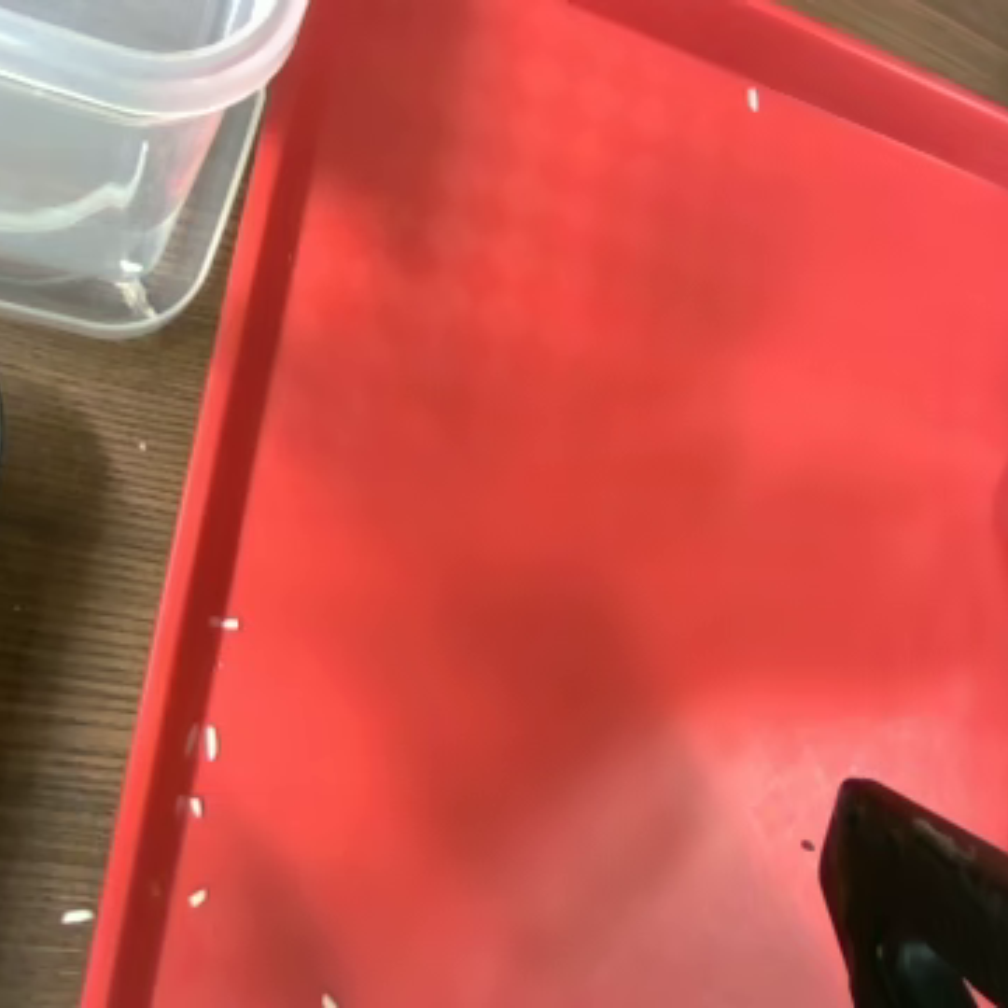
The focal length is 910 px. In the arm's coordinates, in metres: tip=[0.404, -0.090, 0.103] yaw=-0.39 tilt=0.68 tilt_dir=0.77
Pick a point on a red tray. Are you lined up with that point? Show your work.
Red tray: pixel (665, 340)
Going straight down, the gripper lands at: (230, 735)
Error right in the image ≈ 0.115 m
Error up in the image ≈ 0.105 m
Image right, in the arm's axes = (cos(yaw), sin(yaw)) = (cos(-0.39), sin(-0.39)) = (0.925, -0.380)
Image up, in the arm's axes = (-sin(yaw), cos(yaw)) = (0.380, 0.925)
Move = error right × image right + error up × image up = 0.115 × (0.925, -0.380) + 0.105 × (0.380, 0.925) = (0.146, 0.053) m
New position = tip + move = (0.404, -0.090) + (0.146, 0.053) = (0.550, -0.037) m
Length of the move = √(0.146² + 0.053²) = 0.155 m
Lined up (within 0.02 m)? 0.155 ≥ 0.02, so no
